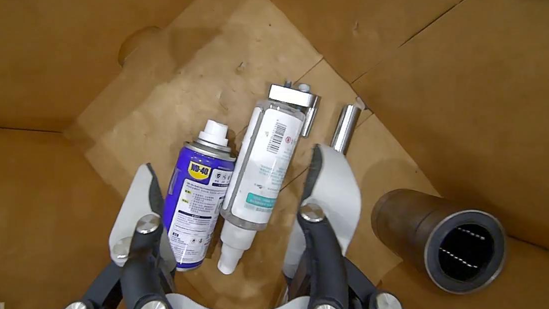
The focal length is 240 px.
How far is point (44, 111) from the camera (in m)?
0.189
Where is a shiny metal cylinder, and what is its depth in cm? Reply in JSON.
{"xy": [346, 127], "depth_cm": 19.2}
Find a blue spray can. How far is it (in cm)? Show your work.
Location: (198, 204)
Edges: (168, 186), (220, 203)
Size in pixels = √((220 - 168)² + (203 - 186)²) = 55 px
True size ≈ 4.0 cm
Depth = focal length × true size / size in pixels = 240 × 4.0 / 55 = 17.5 cm
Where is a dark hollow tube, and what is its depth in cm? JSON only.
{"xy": [436, 236], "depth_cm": 12.9}
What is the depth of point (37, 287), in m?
0.119
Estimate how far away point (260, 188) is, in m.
0.176
